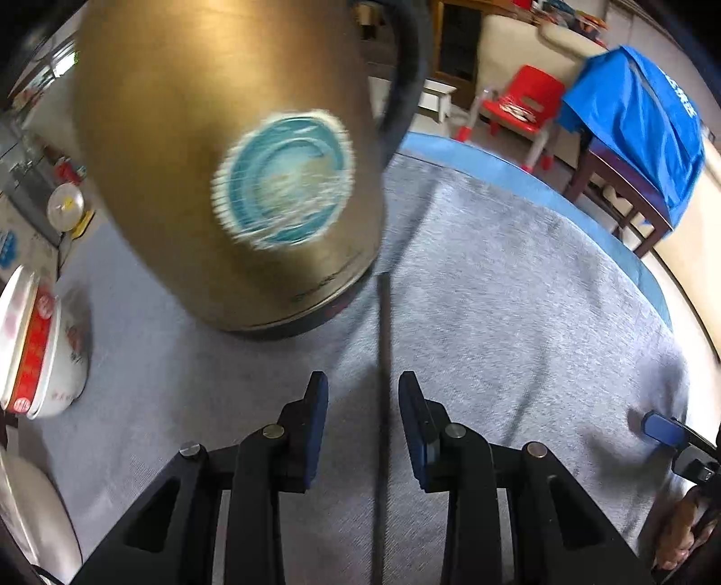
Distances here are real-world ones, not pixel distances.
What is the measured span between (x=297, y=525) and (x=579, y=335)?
0.233 m

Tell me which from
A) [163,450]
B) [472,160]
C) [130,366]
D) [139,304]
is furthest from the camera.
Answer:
[472,160]

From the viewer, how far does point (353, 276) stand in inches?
5.94

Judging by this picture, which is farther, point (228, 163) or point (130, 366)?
point (130, 366)

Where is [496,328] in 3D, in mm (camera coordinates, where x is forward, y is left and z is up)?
(169, -91, -13)

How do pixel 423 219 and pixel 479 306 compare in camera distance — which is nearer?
pixel 479 306

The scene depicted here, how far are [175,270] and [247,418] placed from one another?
99 millimetres

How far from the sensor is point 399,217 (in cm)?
20.8

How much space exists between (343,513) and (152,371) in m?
0.170

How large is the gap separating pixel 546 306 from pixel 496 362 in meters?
0.064

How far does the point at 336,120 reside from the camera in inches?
3.14

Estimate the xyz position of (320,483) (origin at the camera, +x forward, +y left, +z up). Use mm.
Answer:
(135, 23, -100)

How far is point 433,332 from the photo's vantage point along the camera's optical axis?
0.558ft

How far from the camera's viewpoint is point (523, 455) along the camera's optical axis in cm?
6.5

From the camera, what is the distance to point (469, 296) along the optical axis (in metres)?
0.179

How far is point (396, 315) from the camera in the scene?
17.6cm

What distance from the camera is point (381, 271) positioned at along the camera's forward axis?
0.188 metres

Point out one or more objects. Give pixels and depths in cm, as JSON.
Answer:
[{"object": "grey tablecloth", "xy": [518, 287], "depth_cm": 17.9}]
